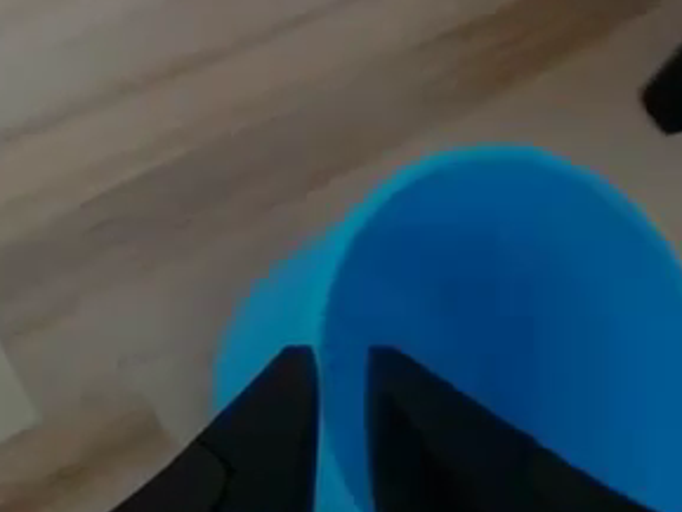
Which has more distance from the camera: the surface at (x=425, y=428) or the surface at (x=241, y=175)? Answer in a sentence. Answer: It would be the surface at (x=241, y=175).
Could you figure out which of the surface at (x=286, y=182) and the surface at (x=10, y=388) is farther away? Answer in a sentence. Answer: That's the surface at (x=286, y=182).
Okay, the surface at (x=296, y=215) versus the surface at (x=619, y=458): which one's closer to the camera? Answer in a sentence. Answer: The surface at (x=619, y=458) is the nearer one.
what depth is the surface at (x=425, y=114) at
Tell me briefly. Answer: Looks like 261 mm.
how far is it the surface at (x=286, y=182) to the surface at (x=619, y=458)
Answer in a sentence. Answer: My estimate is 121 mm.
